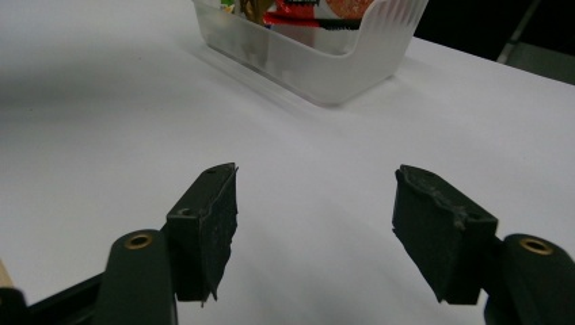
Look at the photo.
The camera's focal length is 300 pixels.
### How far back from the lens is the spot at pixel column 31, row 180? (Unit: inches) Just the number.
7.5

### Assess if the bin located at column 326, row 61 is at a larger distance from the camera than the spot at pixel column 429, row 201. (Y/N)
Y

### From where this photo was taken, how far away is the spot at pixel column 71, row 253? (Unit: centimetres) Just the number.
15.5

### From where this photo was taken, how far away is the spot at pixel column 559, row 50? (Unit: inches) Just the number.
51.2

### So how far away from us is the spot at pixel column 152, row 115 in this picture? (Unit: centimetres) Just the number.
25.0

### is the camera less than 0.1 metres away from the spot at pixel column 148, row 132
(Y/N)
N

